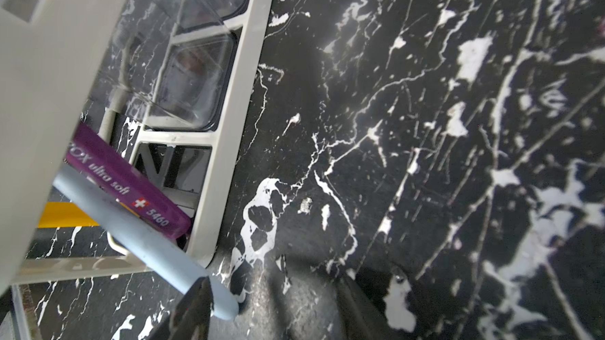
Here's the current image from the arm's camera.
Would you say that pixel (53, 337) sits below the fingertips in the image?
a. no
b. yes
b.
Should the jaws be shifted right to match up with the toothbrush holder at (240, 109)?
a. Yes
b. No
b.
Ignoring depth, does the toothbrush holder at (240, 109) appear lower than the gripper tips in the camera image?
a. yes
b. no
b.
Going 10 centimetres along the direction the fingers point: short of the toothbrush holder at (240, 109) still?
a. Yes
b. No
b.
